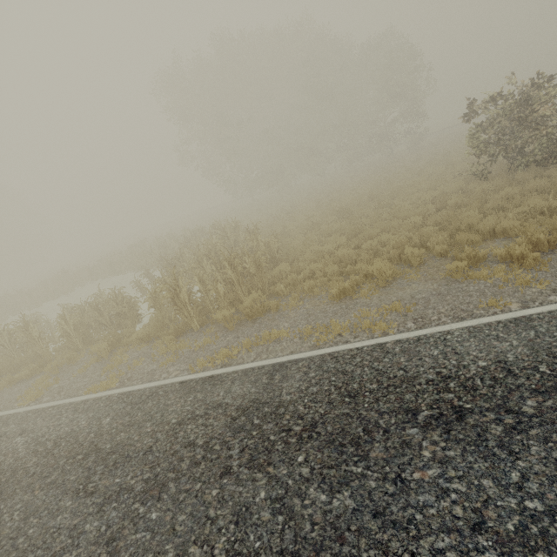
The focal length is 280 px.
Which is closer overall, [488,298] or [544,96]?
[488,298]

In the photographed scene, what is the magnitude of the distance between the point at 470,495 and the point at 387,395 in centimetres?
139

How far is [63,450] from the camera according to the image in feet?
16.7

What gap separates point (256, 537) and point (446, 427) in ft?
7.81

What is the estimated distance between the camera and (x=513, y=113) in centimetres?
1071

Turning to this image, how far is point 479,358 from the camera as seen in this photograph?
3977 millimetres

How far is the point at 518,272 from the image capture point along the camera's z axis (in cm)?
581

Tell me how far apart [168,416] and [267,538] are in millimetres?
2896

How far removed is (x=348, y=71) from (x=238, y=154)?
14031mm

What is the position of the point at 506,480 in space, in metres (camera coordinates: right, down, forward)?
(2.13, 1.89, 2.60)

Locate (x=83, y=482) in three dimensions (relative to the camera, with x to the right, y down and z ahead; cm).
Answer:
(-297, 310, 423)

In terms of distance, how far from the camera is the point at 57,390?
780 centimetres

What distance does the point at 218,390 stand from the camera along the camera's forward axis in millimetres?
5238

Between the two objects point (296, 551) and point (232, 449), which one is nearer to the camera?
point (296, 551)

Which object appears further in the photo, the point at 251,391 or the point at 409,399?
the point at 251,391

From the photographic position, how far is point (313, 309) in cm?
723

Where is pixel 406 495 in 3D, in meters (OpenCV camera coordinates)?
(1.26, 2.14, 2.75)

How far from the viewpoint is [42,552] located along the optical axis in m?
3.44

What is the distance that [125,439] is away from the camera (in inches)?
189

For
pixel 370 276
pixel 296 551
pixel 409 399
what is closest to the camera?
pixel 296 551

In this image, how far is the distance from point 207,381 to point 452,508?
4.33 m

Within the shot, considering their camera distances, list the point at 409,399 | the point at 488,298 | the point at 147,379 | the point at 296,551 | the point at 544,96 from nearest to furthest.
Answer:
the point at 296,551 < the point at 409,399 < the point at 488,298 < the point at 147,379 < the point at 544,96
